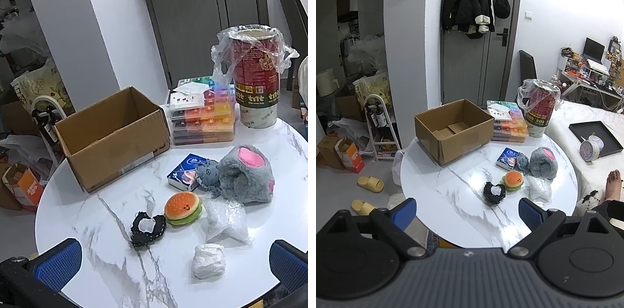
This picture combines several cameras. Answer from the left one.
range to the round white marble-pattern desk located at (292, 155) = 52 centimeters
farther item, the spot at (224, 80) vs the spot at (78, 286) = the spot at (224, 80)
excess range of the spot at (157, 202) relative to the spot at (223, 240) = 10 centimeters
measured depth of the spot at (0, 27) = 246 centimeters
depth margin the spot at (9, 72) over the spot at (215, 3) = 33 centimeters
